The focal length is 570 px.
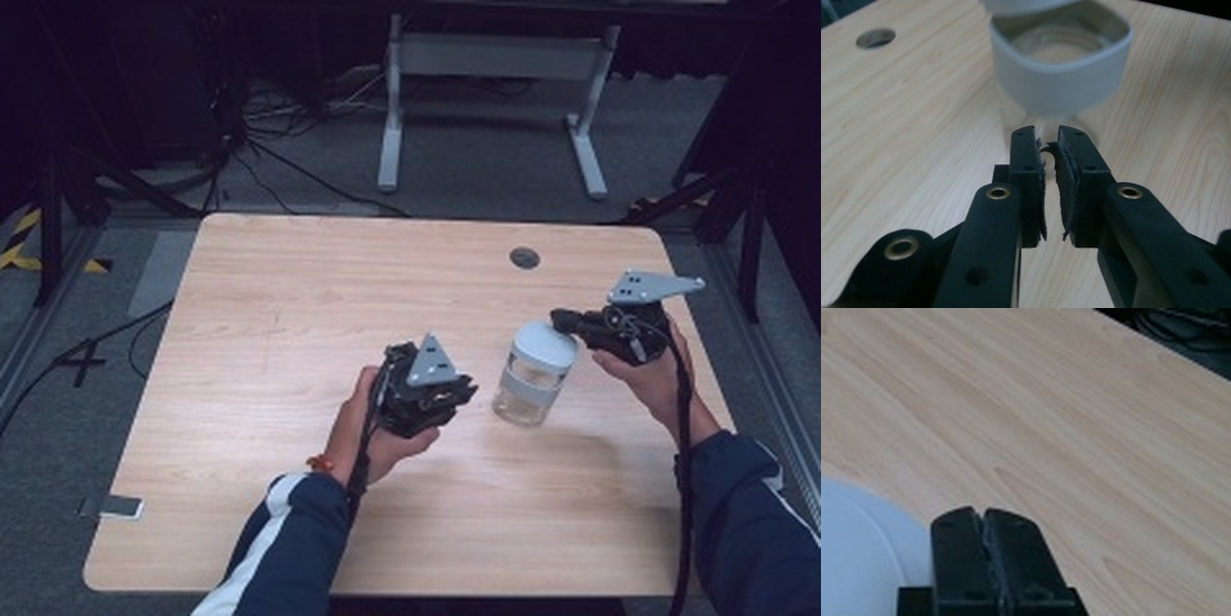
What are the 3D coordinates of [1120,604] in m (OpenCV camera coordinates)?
(0.040, 0.062, 0.253)

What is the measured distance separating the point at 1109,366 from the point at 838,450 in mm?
191

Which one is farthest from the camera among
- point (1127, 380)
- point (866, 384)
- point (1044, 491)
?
point (1127, 380)

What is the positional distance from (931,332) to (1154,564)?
0.22 meters

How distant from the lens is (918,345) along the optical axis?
15.12 inches

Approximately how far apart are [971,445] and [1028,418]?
0.140ft

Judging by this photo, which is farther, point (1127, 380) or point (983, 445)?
point (1127, 380)

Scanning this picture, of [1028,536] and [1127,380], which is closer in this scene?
[1028,536]

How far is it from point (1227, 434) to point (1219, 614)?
0.13 m

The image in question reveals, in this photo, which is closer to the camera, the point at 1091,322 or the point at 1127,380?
the point at 1127,380

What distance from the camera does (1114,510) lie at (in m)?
0.30

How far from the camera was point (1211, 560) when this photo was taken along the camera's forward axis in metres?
0.28

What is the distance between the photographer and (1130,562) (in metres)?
0.27

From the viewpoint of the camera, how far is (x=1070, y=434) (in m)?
0.34

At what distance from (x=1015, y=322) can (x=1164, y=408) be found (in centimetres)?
12.6

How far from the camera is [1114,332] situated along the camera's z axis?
431 millimetres

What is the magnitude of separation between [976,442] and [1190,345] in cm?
163.4

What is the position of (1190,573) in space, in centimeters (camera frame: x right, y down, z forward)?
(7.4, 5.2, 27.3)

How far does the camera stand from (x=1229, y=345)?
6.112 feet

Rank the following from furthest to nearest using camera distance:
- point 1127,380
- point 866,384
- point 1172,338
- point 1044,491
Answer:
point 1172,338
point 1127,380
point 866,384
point 1044,491

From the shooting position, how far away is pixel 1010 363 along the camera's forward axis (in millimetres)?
382

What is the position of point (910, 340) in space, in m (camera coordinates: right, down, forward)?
(-0.079, -0.082, 0.388)

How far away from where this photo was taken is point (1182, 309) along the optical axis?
2.00 metres
